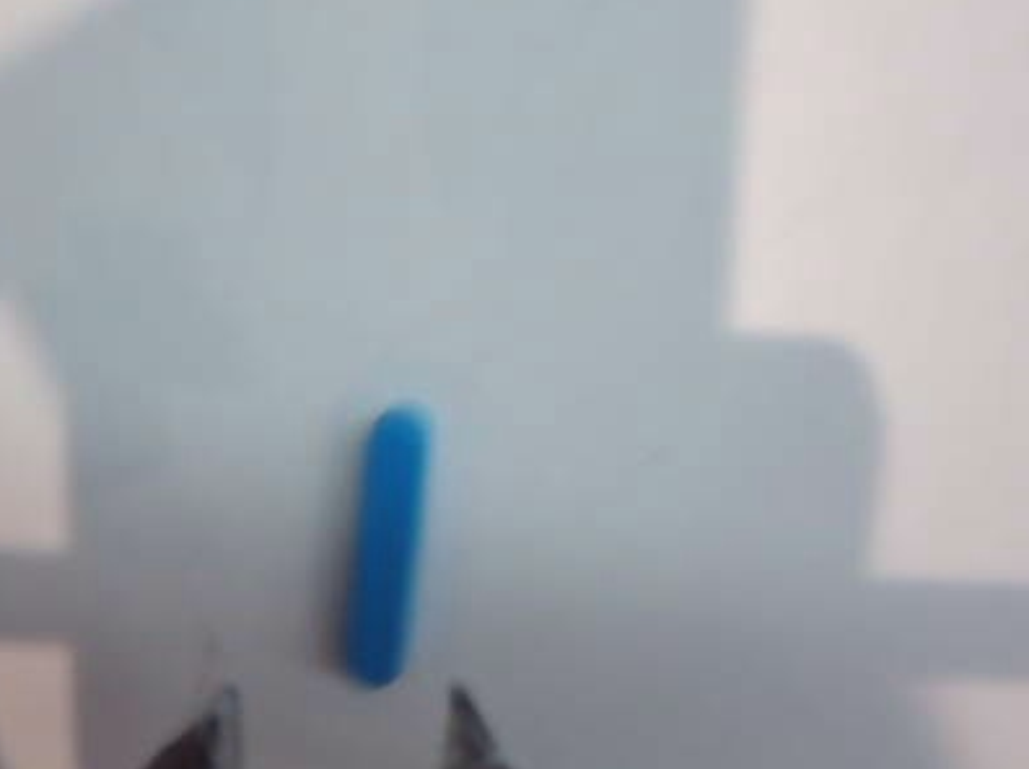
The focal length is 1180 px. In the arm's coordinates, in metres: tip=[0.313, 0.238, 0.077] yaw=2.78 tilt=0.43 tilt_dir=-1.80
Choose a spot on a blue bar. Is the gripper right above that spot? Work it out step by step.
Blue bar: pixel (397, 446)
Spot straight below the gripper: (392, 543)
Offset right in the image: about 0.001 m
Offset up in the image: about 0.011 m
Image right, in the arm's axes = (cos(yaw), sin(yaw)) = (cos(2.78), sin(2.78)) = (-0.935, 0.354)
Image up, in the arm's axes = (-sin(yaw), cos(yaw)) = (-0.354, -0.935)
Move = offset right * image right + offset up * image up = 0.001 * (-0.935, 0.354) + 0.011 * (-0.354, -0.935) = (-0.005, -0.010) m
Target = tip + move = (0.313, 0.238) + (-0.005, -0.010) = (0.308, 0.228) m
Distance to move = sqrt((-0.005)^2 + (-0.010)^2) = 0.011 m
Lined up (within 0.02 m)? 0.011 < 0.02, so yes
